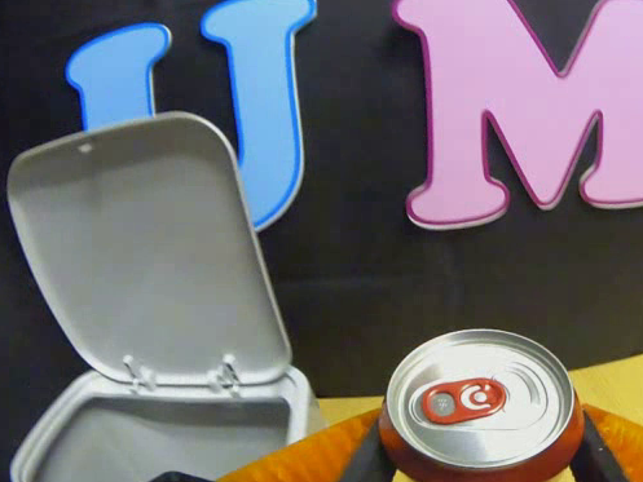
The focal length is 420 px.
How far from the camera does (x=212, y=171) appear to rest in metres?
0.231

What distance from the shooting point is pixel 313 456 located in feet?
0.371

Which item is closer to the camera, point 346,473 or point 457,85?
point 346,473

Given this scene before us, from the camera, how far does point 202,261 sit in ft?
0.839

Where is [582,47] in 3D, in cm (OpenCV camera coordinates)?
(26.6, -25.0, 34.1)

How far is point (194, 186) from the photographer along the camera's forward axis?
0.774 ft

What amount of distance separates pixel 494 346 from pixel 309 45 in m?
0.392

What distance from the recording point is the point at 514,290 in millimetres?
489

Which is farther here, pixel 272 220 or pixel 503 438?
pixel 272 220

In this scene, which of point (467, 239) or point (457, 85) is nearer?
point (457, 85)

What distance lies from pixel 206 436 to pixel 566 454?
317mm

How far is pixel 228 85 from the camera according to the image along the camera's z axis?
42.2 centimetres

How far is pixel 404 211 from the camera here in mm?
460

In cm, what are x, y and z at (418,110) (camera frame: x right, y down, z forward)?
(9.5, -15.6, 40.8)

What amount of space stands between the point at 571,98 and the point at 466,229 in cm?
21.3

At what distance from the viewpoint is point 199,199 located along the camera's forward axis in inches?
9.41

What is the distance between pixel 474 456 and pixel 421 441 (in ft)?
0.051

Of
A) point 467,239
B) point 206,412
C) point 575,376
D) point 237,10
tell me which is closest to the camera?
point 206,412

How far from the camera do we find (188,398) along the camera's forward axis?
0.964 feet

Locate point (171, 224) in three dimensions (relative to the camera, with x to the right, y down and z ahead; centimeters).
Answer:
(-9.6, -1.0, 24.7)

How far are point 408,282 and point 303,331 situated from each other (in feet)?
0.551

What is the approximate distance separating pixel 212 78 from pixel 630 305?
2.151 ft

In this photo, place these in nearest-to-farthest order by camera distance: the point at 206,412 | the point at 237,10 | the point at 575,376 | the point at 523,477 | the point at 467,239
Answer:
the point at 523,477 → the point at 206,412 → the point at 237,10 → the point at 467,239 → the point at 575,376
